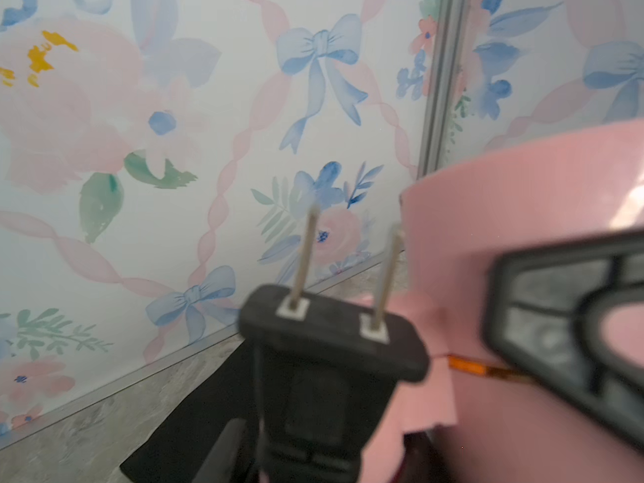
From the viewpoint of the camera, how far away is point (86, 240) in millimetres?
420

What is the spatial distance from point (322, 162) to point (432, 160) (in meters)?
0.24

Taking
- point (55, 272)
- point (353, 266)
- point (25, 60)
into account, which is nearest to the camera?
point (25, 60)

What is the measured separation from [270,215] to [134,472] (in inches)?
14.33

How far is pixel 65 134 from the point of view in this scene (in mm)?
365

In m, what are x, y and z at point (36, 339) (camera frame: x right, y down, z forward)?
(-0.376, 0.122, 0.437)

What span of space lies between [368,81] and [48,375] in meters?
0.62

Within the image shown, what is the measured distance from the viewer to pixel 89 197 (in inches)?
15.86

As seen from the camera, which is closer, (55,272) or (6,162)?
(6,162)

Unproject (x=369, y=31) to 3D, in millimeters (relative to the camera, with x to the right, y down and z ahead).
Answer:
(71, -295, 502)

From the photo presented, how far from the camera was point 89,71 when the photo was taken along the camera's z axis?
13.95 inches

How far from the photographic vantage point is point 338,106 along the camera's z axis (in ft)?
1.74

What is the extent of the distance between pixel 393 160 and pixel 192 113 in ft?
1.23

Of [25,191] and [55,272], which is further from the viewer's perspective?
[55,272]

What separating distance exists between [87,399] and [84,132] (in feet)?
1.19

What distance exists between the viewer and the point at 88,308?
457 millimetres

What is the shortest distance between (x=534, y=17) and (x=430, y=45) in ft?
0.51

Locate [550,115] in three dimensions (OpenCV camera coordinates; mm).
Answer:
(335, -173, 491)

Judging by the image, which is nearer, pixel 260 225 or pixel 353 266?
pixel 260 225

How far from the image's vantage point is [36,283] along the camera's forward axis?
410 millimetres

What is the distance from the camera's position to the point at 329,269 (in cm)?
67.7

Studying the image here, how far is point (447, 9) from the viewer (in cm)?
54.2

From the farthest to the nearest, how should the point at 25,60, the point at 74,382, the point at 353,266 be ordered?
the point at 353,266 > the point at 74,382 > the point at 25,60
